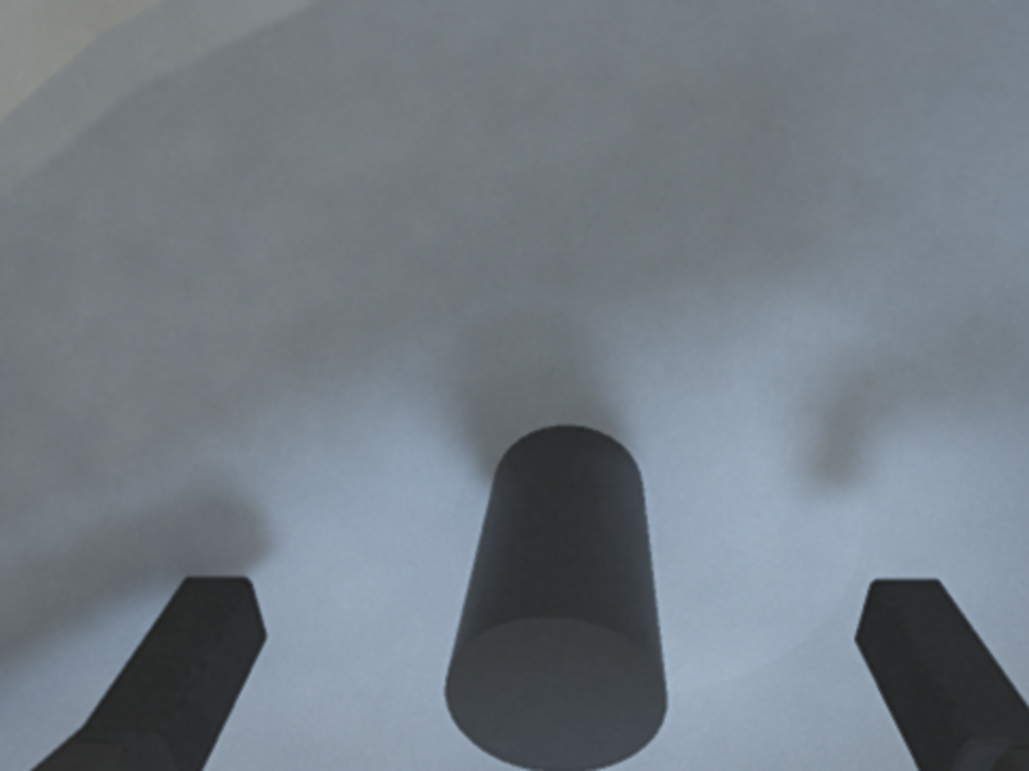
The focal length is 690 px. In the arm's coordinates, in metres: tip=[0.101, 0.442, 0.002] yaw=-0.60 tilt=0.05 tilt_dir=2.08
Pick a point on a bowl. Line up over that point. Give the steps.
Bowl: pixel (503, 271)
Going straight down, the gripper lands at: (565, 503)
Gap right in the picture ≈ -0.008 m
Gap up in the picture ≈ 0.049 m
Picture right, in the arm's axes = (cos(yaw), sin(yaw)) = (cos(-0.60), sin(-0.60)) = (0.825, -0.565)
Picture up, in the arm's axes = (-sin(yaw), cos(yaw)) = (0.565, 0.825)
Move = gap right * picture right + gap up * picture up = -0.008 * (0.825, -0.565) + 0.049 * (0.565, 0.825) = (0.021, 0.045) m
Goal = tip + move = (0.101, 0.442) + (0.021, 0.045) = (0.122, 0.487) m
Distance to move = sqrt(0.021^2 + 0.045^2) = 0.050 m
Lined up before the move (within 0.02 m)? 0.050 >= 0.02, so no
